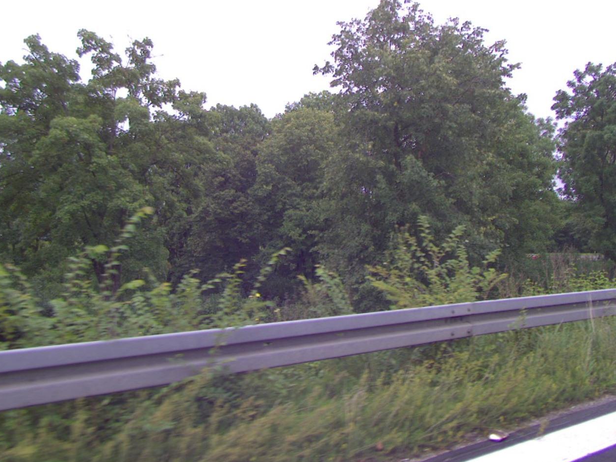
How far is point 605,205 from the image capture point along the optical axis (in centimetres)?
2918

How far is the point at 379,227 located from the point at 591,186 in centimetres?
2114

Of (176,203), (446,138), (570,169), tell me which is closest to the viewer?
(446,138)

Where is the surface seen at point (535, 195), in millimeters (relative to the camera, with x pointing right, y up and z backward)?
(8178, 1243, -18436)

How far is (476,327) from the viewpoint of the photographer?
4722 millimetres

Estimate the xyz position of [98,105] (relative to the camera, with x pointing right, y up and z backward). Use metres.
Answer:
(-7.94, 4.60, -17.55)

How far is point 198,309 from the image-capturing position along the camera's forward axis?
86.2 feet

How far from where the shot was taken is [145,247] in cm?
1690

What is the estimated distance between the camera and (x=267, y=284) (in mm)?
38441

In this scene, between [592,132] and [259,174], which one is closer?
[592,132]

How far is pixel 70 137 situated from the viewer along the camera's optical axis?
1438cm

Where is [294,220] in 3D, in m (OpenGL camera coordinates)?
(-0.96, 0.65, -31.78)

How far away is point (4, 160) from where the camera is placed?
17.0m

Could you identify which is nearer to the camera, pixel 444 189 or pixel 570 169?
pixel 444 189

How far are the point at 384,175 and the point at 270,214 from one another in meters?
22.4

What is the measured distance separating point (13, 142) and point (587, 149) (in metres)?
28.2

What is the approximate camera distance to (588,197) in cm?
3167

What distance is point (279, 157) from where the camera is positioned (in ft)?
116

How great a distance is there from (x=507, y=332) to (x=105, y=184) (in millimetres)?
15513

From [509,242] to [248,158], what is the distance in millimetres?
19899

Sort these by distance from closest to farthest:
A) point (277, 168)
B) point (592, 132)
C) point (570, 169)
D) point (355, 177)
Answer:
point (355, 177), point (592, 132), point (570, 169), point (277, 168)

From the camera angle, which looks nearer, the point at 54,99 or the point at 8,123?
the point at 8,123

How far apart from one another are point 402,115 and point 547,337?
696 cm
